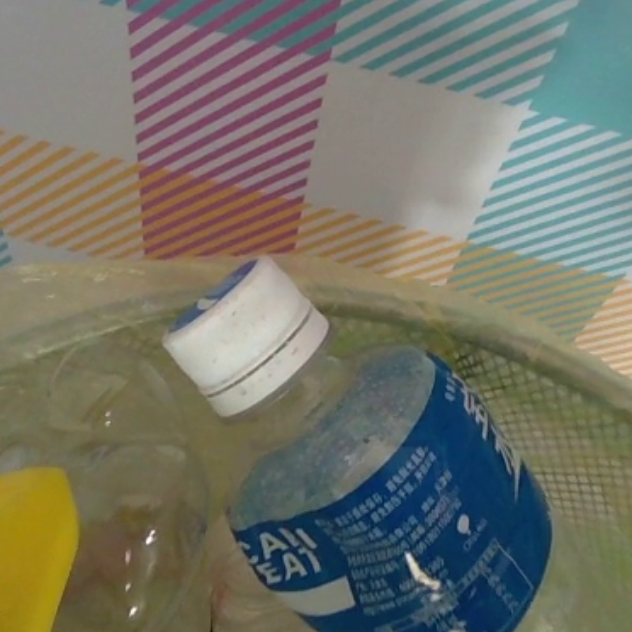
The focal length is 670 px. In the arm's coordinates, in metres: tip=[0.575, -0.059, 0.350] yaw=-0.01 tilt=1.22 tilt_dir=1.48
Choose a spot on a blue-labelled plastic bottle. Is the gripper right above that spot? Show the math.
Blue-labelled plastic bottle: pixel (388, 495)
Spot straight below the gripper: (297, 624)
Gap right in the picture: about 0.012 m
Gap up in the picture: about 0.015 m
Picture right, in the arm's axes = (cos(yaw), sin(yaw)) = (cos(-0.01), sin(-0.01)) = (1.000, -0.010)
Picture up, in the arm's axes = (-sin(yaw), cos(yaw)) = (0.010, 1.000)
Move = gap right * picture right + gap up * picture up = 0.012 * (1.000, -0.010) + 0.015 * (0.010, 1.000) = (0.012, 0.015) m
Goal = tip + move = (0.575, -0.059) + (0.012, 0.015) = (0.587, -0.044) m
Length of the move = sqrt(0.012^2 + 0.015^2) = 0.019 m
Lined up (within 0.02 m)? 0.019 < 0.02, so yes
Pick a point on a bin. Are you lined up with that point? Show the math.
Bin: pixel (575, 359)
Spot straight below the gripper: (297, 624)
Gap right in the picture: about 0.064 m
Gap up in the picture: about 0.059 m
Picture right, in the arm's axes = (cos(yaw), sin(yaw)) = (cos(-0.01), sin(-0.01)) = (1.000, -0.010)
Picture up, in the arm's axes = (-sin(yaw), cos(yaw)) = (0.010, 1.000)
Move = gap right * picture right + gap up * picture up = 0.064 * (1.000, -0.010) + 0.059 * (0.010, 1.000) = (0.065, 0.058) m
Goal = tip + move = (0.575, -0.059) + (0.065, 0.058) = (0.640, -0.001) m
Length of the move = sqrt(0.065^2 + 0.058^2) = 0.087 m
Lined up (within 0.02 m)? 0.087 >= 0.02, so no
